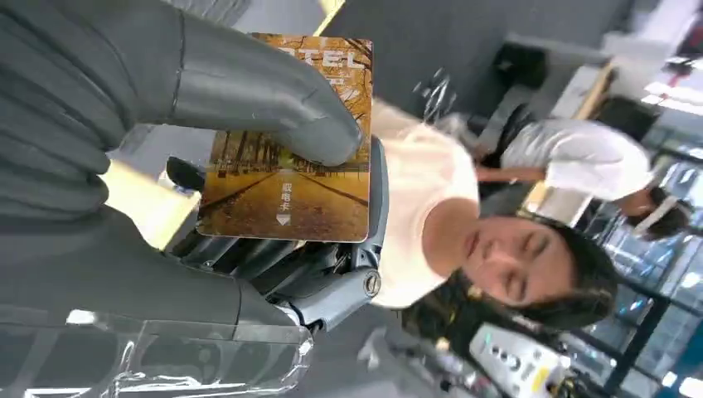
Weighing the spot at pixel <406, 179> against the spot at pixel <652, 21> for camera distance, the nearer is the spot at pixel <406, 179>.
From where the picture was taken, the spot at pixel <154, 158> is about 0.481 meters away.
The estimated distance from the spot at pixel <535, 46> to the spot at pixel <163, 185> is 2.702 meters.
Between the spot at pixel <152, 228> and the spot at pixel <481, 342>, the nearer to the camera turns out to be the spot at pixel <152, 228>.
